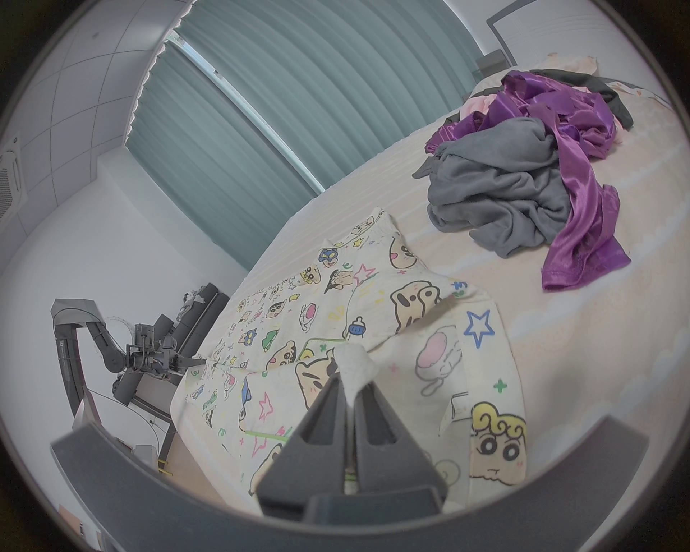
Seen from the camera, point (365, 125) lies at a depth of 113.6 centimetres.
Seen from the camera, point (348, 187) lies at a depth of 73.1 centimetres.
Seen from the camera, point (349, 206) lies at a depth of 51.4 centimetres.
Seen from the camera, point (375, 284) lies at a depth of 16.3 centimetres.
Seen from the camera, point (493, 390) lies at a depth of 7.5 centimetres.
Seen from the camera, point (469, 385) lies at a depth of 8.6 centimetres.
Seen from the camera, point (290, 159) lies at a depth of 136.6 centimetres.
As the crow flies, point (375, 284) to point (290, 159) is 162.0 centimetres.
